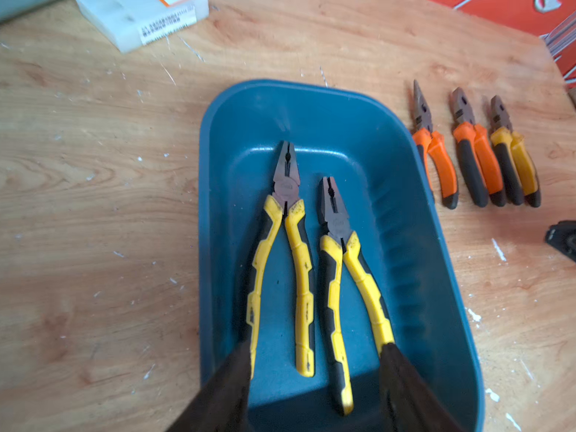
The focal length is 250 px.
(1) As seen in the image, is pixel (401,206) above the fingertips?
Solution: yes
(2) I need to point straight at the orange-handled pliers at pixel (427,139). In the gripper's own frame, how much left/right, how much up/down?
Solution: right by 133 millimetres and up by 32 millimetres
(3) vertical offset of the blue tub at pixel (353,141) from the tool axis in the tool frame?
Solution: up by 38 millimetres
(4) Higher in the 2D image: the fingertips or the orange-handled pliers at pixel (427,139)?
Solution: the orange-handled pliers at pixel (427,139)
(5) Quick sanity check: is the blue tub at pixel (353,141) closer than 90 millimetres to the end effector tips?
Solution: no
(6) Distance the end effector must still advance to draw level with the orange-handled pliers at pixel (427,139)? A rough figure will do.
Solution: 228 millimetres
